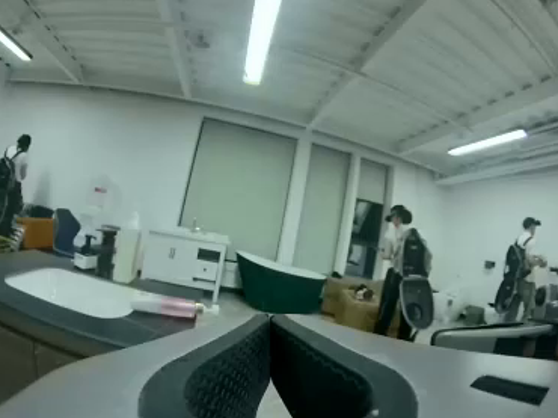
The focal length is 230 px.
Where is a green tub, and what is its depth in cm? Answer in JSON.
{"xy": [281, 279], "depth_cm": 275.4}
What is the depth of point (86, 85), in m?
2.883
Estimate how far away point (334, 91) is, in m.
2.689
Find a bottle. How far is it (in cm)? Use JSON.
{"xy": [165, 305], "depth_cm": 59.9}
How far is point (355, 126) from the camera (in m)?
3.561
